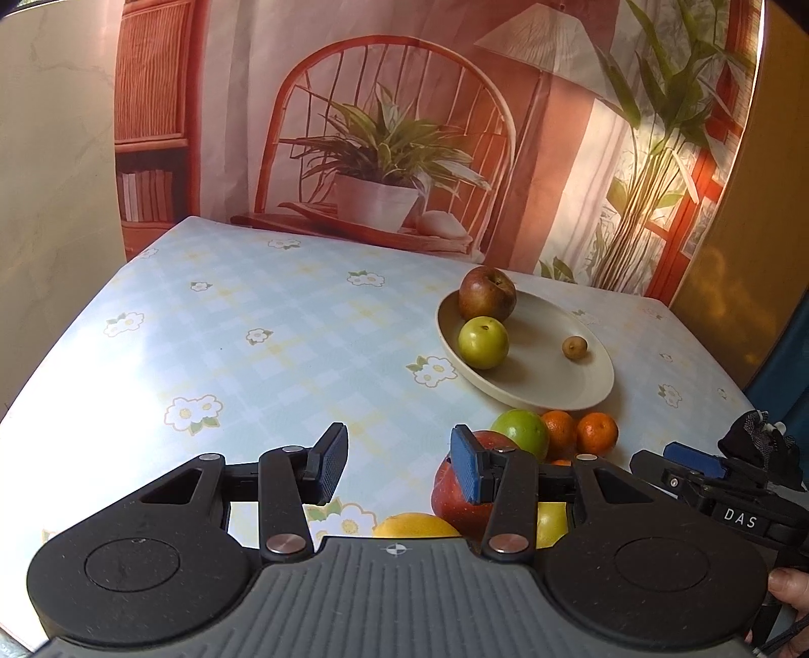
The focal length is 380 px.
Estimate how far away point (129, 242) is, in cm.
61.2
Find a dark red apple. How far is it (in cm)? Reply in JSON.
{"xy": [485, 292], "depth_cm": 36.1}
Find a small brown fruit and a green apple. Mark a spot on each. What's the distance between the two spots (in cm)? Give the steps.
Small brown fruit: pixel (575, 347), depth ≈ 37.3 cm
Green apple: pixel (483, 343), depth ≈ 32.1 cm
Gap across the image ≈ 11.6 cm
Depth gap = 37.3 - 32.1 = 5.2 cm
Total distance = sqrt(gap across the image^2 + depth gap^2) = sqrt(11.6^2 + 5.2^2) = 12.7 cm
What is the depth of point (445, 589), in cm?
4.9
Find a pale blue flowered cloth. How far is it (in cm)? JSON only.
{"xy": [253, 323], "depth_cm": 34.1}
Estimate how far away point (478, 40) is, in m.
0.427
